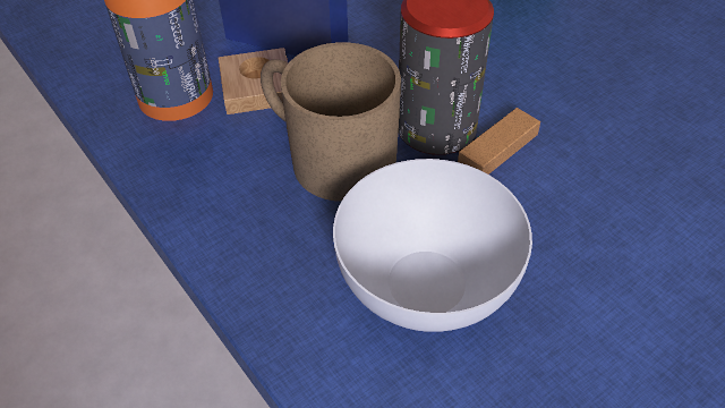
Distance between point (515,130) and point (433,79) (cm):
10
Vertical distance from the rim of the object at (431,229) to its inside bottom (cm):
6
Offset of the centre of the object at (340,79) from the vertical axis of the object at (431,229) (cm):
13
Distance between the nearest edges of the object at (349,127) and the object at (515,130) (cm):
5
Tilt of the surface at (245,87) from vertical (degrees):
90
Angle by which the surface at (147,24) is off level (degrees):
90
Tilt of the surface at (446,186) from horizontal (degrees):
72
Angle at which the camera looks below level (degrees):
49
